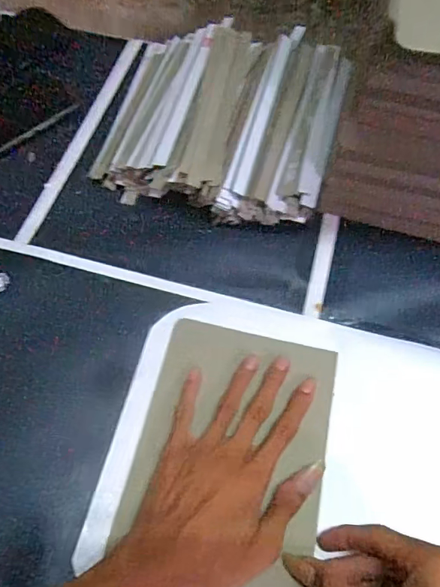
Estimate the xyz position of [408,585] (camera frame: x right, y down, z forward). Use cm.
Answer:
(10.5, 16.3, 25.2)

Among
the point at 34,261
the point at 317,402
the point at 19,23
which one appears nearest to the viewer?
the point at 317,402

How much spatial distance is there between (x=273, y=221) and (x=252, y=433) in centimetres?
19.2

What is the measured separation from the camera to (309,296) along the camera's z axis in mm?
415

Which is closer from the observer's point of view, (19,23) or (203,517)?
(203,517)

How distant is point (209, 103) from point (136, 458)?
343 mm

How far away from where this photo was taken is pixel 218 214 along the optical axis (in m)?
0.429

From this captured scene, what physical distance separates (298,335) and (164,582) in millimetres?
208

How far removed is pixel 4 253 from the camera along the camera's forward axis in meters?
0.426

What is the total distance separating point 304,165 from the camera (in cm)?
42.5

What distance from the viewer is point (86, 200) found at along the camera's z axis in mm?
461

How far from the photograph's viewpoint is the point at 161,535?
0.983 feet

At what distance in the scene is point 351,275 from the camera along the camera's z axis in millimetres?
439

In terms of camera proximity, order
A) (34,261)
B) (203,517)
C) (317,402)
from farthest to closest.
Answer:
(34,261) > (317,402) > (203,517)

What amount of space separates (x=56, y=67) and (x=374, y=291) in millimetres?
495

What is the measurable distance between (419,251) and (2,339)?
0.399m

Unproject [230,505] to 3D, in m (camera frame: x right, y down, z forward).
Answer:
(0.007, 0.148, 0.314)

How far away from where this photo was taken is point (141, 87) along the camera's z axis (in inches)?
20.40

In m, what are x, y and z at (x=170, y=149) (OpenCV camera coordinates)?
(-0.047, -0.139, 0.432)

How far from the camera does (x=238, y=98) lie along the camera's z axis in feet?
1.507

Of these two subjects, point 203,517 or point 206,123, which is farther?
point 206,123

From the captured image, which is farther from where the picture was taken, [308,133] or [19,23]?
[19,23]

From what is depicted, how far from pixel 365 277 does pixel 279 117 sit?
0.180 meters
